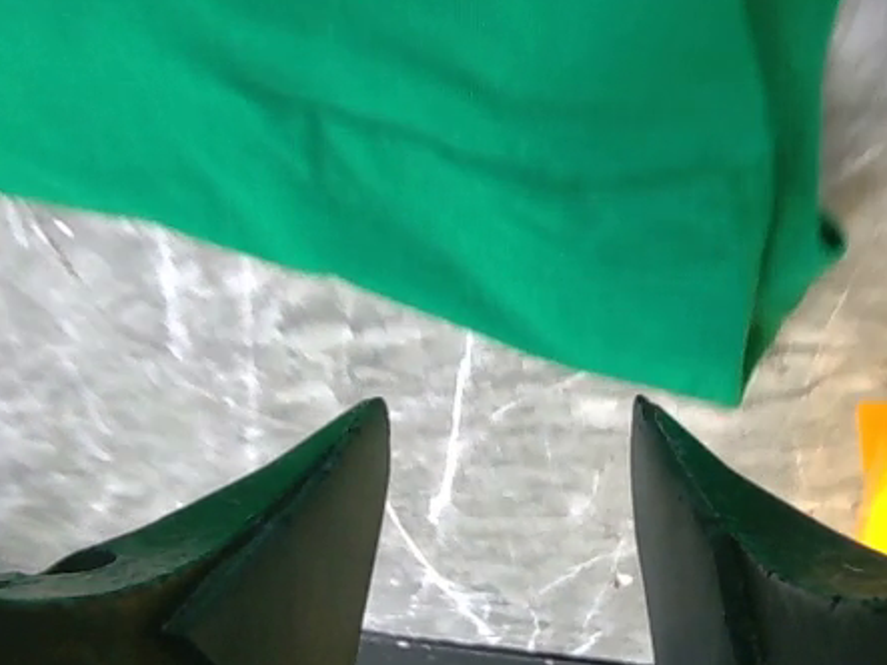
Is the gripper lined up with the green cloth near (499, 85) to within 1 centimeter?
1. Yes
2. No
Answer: 2
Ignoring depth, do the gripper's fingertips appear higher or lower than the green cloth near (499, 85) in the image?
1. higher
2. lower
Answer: 2
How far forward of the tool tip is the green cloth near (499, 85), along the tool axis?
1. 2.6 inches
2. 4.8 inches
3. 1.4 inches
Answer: 1
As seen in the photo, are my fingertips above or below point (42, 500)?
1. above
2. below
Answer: 1
